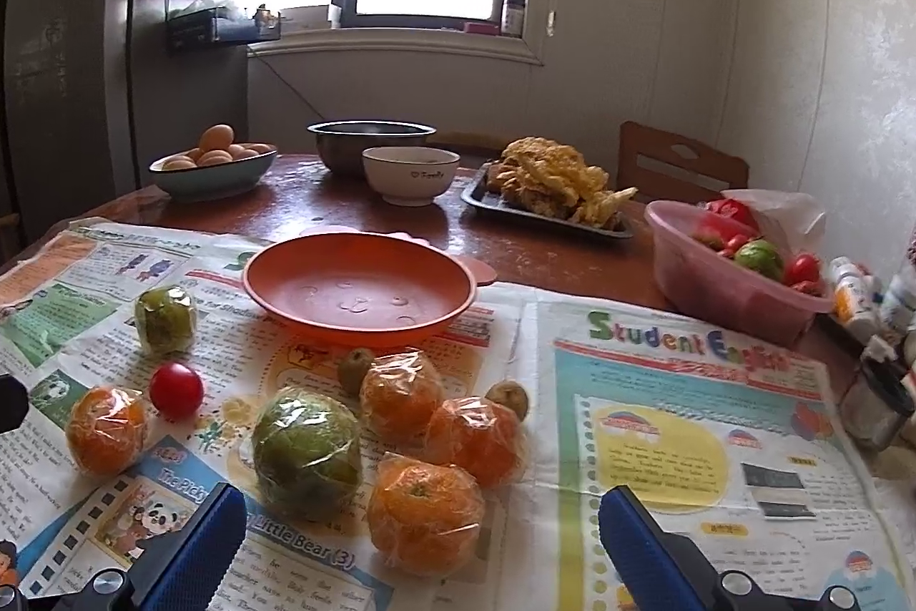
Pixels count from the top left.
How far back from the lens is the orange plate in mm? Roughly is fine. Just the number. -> 305
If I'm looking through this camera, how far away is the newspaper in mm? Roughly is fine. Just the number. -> 243
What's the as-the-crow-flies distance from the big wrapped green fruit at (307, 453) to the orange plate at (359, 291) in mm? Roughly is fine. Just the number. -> 178
